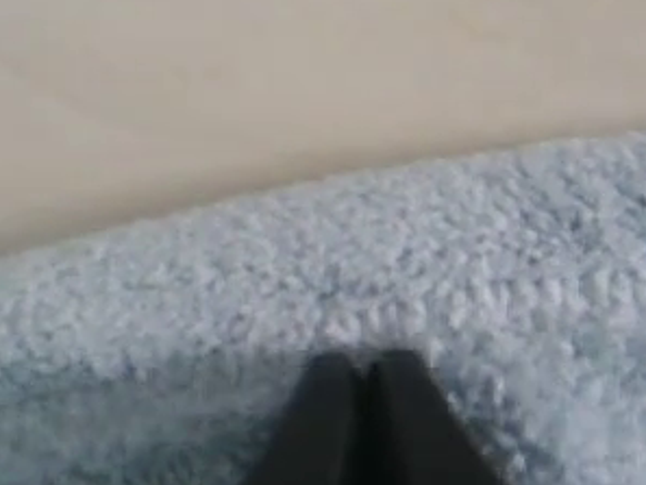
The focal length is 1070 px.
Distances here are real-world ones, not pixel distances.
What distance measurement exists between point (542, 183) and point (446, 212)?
0.011 m

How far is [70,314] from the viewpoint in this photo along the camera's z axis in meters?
0.121

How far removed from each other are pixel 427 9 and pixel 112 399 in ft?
0.186

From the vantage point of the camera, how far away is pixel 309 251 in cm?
12.0

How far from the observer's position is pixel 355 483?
0.093m

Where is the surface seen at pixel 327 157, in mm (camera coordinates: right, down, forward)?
(0, -10, 125)

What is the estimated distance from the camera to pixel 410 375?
110 millimetres

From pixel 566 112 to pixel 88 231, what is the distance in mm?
58

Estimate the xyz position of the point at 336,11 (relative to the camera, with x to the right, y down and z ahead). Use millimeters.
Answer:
(2, -27, 125)

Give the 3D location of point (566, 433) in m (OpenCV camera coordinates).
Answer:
(0.026, 0.021, 0.117)

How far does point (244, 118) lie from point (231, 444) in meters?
0.037

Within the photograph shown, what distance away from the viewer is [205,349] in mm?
120

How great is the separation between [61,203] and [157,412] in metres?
0.027

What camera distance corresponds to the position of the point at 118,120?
0.127 meters

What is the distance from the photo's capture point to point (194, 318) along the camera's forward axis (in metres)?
0.120

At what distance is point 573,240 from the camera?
117 millimetres

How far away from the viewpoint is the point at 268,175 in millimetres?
126
